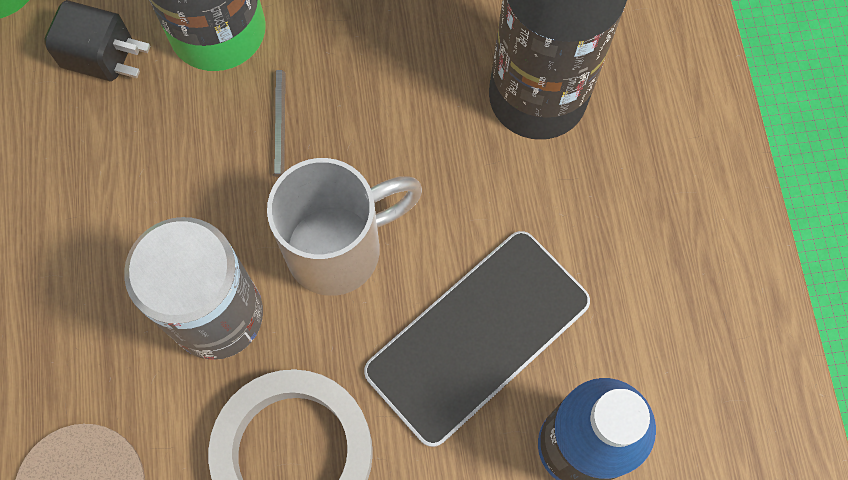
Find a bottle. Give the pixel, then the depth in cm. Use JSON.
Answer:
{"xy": [597, 432], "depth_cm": 54.4}

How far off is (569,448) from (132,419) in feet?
1.000

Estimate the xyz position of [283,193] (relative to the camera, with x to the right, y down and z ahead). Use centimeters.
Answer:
(-9.2, -3.1, 65.5)

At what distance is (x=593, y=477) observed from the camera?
589 millimetres

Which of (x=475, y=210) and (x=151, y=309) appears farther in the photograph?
(x=475, y=210)

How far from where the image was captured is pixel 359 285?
71.1 centimetres

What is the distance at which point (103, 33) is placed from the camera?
72.6cm

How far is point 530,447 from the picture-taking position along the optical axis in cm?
68.1

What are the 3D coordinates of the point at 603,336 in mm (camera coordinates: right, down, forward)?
(127, 68, 704)

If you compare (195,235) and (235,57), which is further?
(235,57)

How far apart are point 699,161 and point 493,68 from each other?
172 millimetres

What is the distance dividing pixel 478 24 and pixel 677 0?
159mm

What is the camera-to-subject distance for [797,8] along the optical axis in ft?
5.973

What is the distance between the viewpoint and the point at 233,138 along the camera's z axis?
0.748m

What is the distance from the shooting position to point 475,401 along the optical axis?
2.236 ft

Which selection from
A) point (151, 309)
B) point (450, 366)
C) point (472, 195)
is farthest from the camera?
point (472, 195)

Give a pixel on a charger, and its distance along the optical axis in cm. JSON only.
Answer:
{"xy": [91, 41], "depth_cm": 72.3}

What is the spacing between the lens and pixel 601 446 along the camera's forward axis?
0.556 metres

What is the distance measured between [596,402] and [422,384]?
167mm
